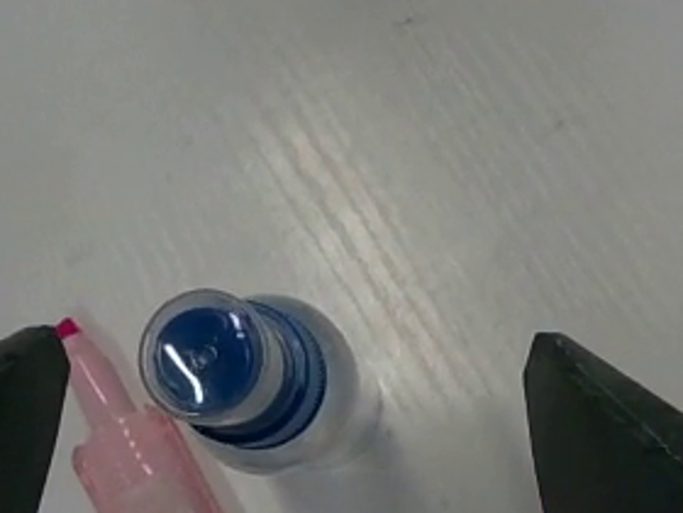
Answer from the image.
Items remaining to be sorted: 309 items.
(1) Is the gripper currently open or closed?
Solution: The gripper is open.
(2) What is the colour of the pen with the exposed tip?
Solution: Pink
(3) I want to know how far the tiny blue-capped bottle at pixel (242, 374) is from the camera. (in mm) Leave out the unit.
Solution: 123
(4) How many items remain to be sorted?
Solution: There are 309 items remaining to be sorted.
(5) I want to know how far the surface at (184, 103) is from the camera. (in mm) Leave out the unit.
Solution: 265
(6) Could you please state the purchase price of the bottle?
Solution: The price of the bottle cannot be determined from the photo.
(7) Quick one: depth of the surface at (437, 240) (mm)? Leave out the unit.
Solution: 251
